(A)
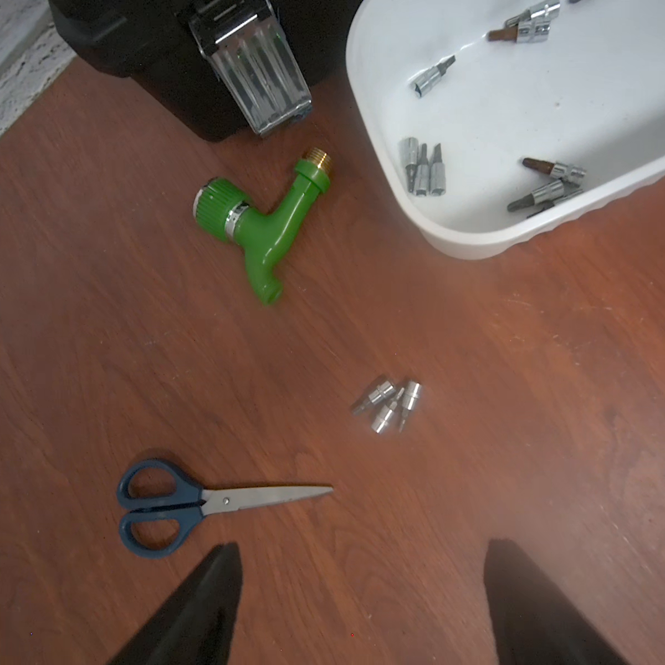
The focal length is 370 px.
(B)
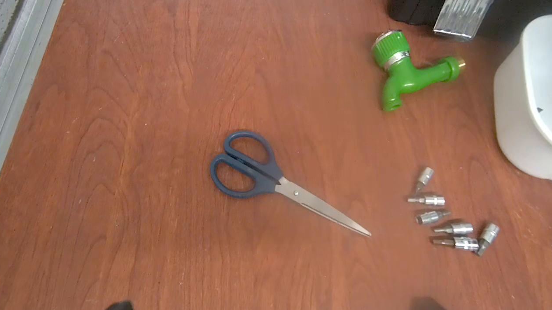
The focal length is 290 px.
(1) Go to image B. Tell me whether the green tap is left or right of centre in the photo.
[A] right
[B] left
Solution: A
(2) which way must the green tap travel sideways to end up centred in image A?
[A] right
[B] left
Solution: A
